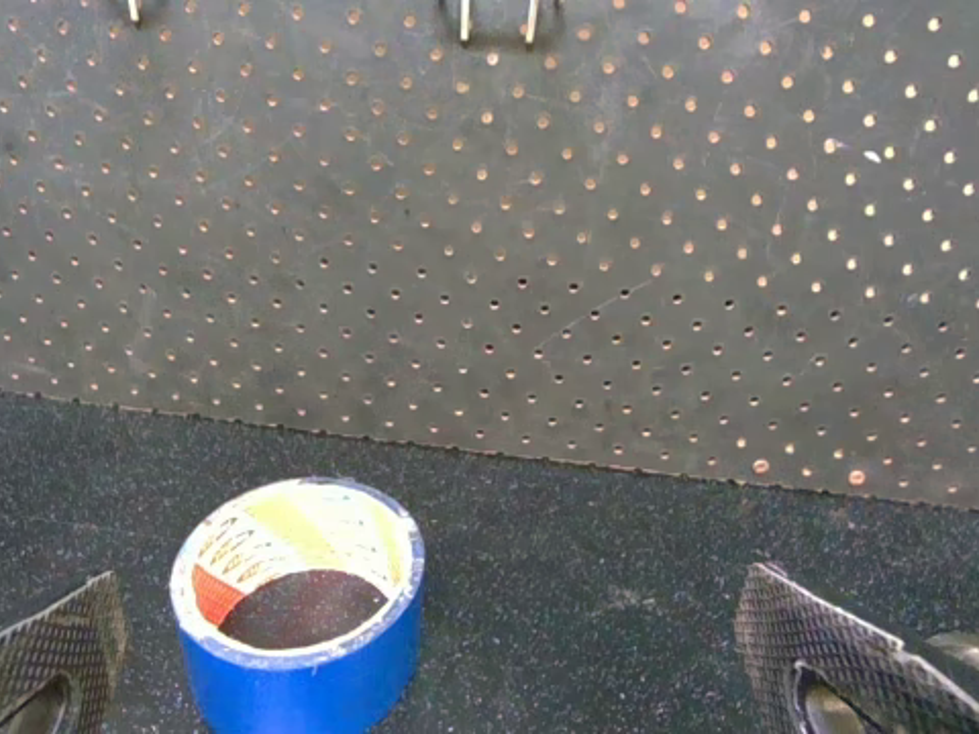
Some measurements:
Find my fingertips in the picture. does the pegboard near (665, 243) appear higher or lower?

Higher.

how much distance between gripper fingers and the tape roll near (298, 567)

21.7cm.

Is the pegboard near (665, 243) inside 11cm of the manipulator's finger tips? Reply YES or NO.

NO.

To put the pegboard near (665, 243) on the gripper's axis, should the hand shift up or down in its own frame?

Down.

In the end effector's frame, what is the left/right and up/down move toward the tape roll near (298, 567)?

6.3cm left and 14.6cm down.

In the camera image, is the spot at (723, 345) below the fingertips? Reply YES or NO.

NO.

